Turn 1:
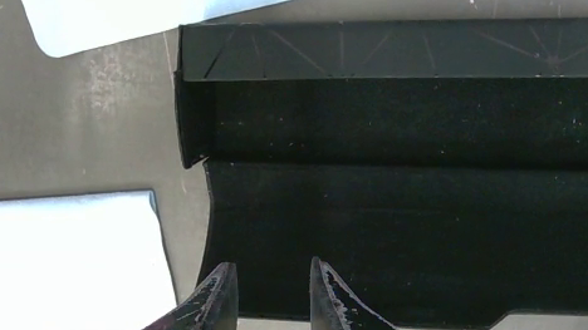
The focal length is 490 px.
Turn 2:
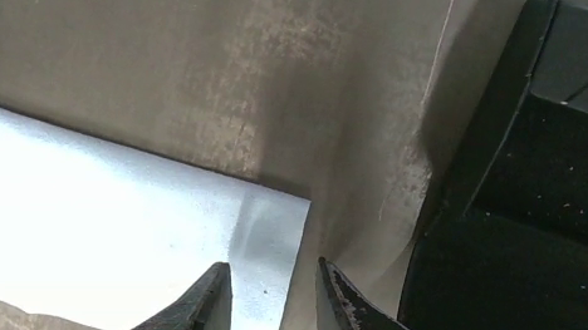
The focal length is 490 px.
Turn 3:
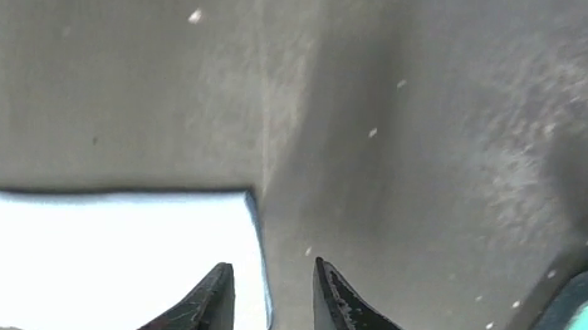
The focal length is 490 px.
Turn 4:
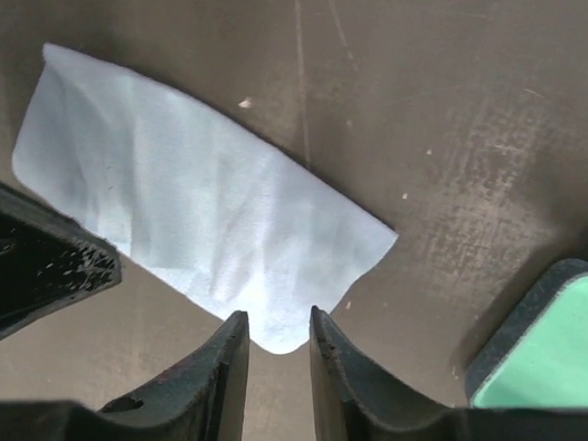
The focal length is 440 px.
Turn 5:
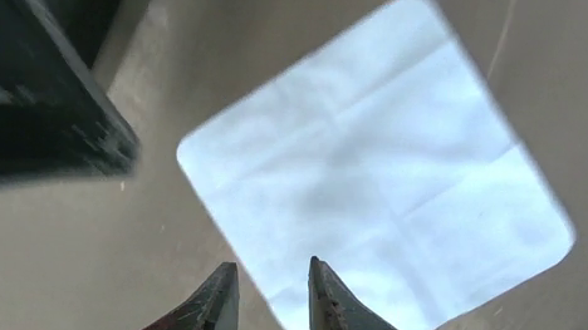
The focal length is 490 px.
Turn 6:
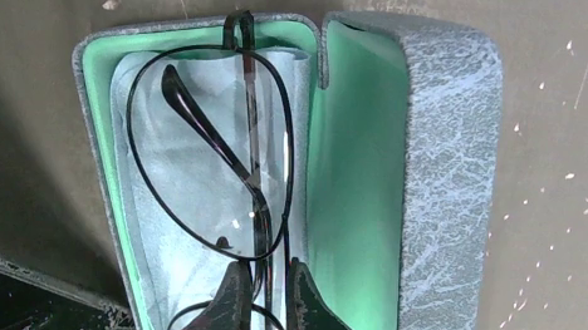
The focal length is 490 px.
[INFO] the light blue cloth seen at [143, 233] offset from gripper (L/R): Left by 41 millimeters.
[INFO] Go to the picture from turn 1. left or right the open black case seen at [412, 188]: Right.
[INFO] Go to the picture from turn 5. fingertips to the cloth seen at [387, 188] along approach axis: 70 millimeters.
